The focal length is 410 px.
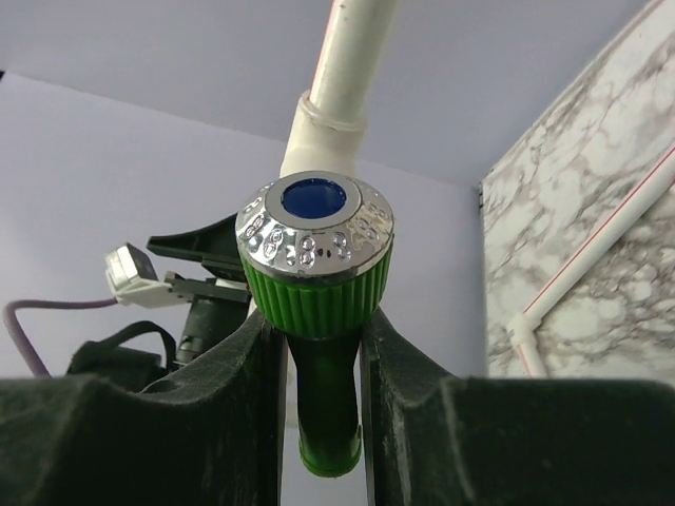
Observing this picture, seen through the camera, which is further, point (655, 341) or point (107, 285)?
point (107, 285)

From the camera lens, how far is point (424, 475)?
1.73 inches

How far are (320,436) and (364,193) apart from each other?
0.07 metres

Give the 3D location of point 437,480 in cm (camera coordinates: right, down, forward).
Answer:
(0.9, 2.1, 3.9)

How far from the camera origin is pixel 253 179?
0.78 meters

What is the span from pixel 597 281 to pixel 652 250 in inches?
2.95

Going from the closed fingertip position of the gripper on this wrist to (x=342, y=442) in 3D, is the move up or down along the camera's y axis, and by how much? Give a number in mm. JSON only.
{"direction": "down", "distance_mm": 37}

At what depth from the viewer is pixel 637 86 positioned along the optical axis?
1.660ft

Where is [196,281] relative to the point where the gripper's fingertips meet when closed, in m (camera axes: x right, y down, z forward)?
(-0.115, 0.002, 0.196)

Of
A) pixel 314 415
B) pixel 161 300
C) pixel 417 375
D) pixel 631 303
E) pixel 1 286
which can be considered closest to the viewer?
pixel 417 375

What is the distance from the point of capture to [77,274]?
62.2 centimetres

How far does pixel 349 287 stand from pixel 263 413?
1.32 inches

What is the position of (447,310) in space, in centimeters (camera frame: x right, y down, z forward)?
(19.8, 10.1, 76.6)

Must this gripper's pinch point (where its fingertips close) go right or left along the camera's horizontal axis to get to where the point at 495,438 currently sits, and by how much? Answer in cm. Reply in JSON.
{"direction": "right", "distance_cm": 1.8}

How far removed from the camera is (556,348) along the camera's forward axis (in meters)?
0.54

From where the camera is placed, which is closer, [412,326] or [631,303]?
[631,303]

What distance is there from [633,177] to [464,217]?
0.40 m

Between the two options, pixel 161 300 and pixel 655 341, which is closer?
pixel 161 300

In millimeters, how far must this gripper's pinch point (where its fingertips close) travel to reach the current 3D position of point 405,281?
633

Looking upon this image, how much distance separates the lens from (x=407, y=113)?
2.418 feet

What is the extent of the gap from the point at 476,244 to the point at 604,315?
383 millimetres

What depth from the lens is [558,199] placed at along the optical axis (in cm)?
60.4

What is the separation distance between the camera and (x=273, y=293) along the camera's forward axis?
0.10m

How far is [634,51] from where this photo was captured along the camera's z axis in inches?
20.58

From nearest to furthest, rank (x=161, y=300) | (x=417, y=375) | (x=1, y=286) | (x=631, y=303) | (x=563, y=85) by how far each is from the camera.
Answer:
(x=417, y=375)
(x=161, y=300)
(x=631, y=303)
(x=1, y=286)
(x=563, y=85)

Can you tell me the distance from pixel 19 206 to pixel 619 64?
89.6 cm

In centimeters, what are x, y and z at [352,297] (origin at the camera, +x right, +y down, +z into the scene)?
(0.3, 1.0, 9.8)
